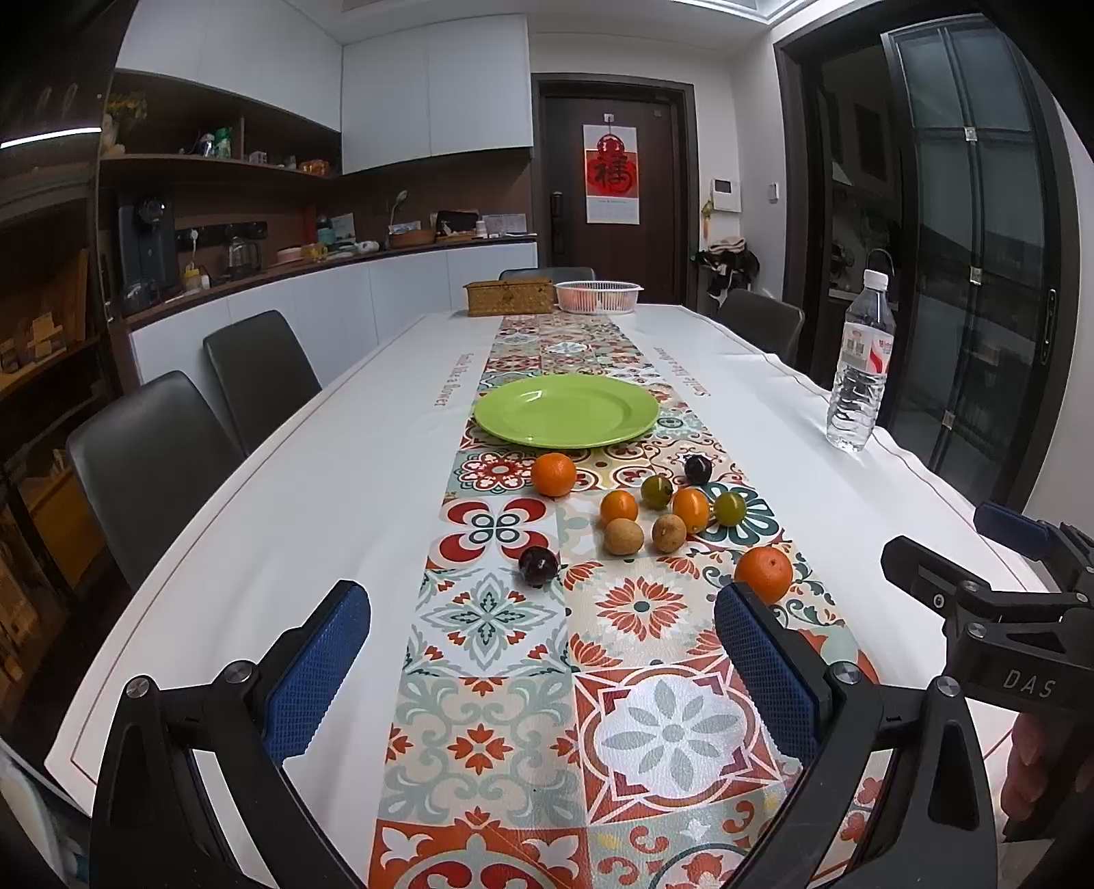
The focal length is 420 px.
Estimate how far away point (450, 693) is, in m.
0.206
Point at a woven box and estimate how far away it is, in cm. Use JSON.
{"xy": [533, 295], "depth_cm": 115.4}
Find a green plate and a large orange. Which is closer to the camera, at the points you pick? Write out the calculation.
Green plate: at (564, 412), depth ~ 51.9 cm
Large orange: at (765, 569), depth ~ 23.5 cm
Comparison: 23.5 < 51.9
Closer: large orange
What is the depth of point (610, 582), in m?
0.278
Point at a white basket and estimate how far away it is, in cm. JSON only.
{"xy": [582, 297], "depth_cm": 112.4}
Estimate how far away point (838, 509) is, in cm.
32.9
